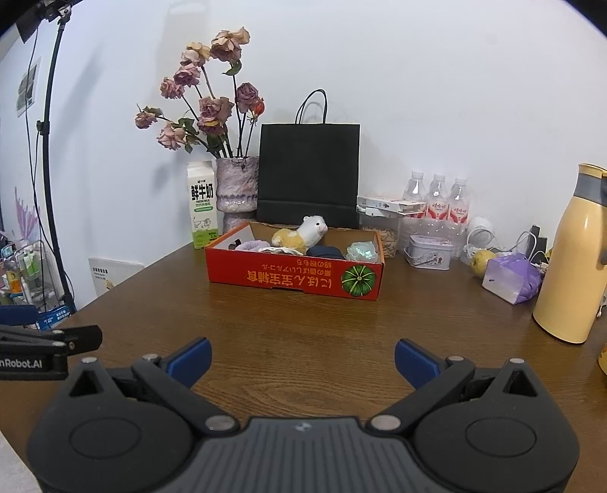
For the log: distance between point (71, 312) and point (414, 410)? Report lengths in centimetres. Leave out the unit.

106.2

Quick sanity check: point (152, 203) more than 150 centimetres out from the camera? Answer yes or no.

No

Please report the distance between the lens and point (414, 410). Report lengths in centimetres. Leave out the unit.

6.0

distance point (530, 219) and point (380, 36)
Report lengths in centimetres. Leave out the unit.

69.8

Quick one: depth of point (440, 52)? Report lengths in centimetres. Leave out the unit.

53.8

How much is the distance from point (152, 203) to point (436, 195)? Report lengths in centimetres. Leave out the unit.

94.8

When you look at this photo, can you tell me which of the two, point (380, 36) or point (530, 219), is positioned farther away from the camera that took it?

point (530, 219)

